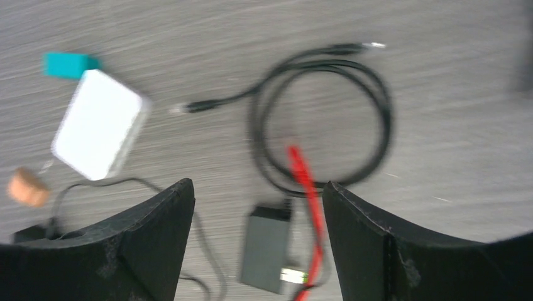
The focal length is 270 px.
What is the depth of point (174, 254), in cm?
11.6
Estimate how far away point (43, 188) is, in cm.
32.4
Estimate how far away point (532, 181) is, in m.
0.24
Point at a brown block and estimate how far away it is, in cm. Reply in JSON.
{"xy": [28, 190], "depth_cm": 31.7}
